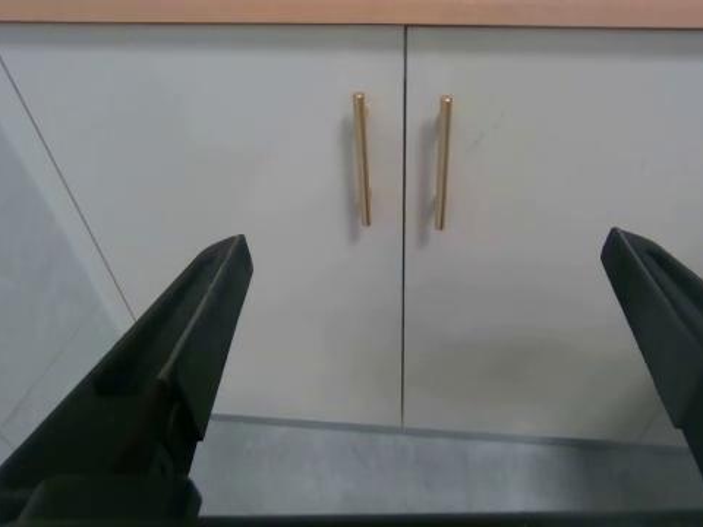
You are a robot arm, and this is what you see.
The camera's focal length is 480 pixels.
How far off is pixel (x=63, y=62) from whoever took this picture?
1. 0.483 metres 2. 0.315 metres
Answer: 1
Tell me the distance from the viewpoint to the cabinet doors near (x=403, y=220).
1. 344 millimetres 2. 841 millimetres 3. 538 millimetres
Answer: 3
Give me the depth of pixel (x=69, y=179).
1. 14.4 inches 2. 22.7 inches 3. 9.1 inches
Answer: 2
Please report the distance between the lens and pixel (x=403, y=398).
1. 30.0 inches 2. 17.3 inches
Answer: 1
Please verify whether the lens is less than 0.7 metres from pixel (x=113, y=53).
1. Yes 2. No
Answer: 1
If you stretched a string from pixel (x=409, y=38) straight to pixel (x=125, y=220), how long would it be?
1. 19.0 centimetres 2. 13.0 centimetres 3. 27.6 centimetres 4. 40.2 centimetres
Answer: 4
